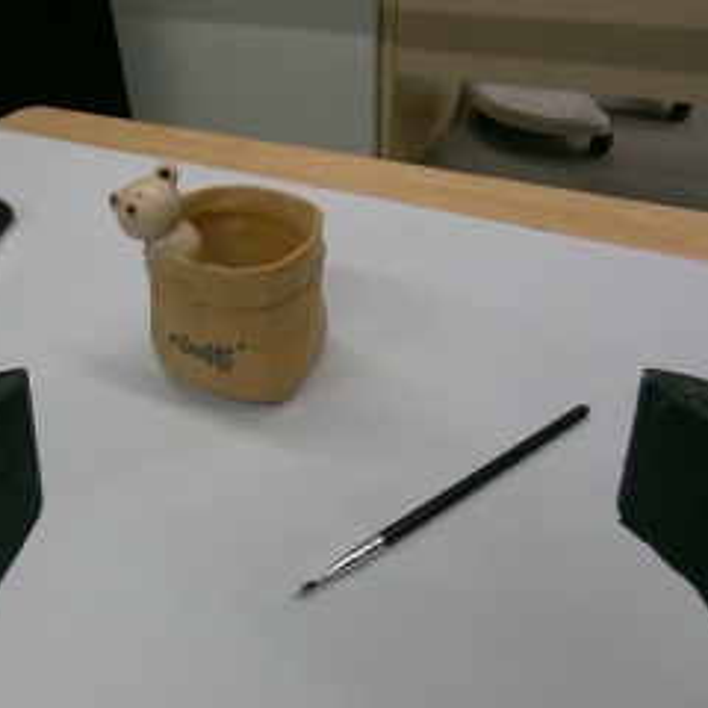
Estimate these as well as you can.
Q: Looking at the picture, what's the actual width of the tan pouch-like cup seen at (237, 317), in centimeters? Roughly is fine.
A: 7 centimeters.
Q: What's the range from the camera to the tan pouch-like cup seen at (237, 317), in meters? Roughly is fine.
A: 0.26 meters.
